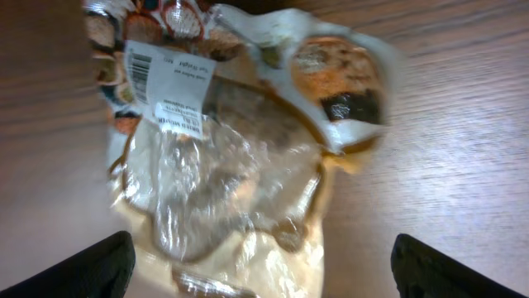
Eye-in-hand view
fingertips → the snack bag at <223, 165>	5.3 cm
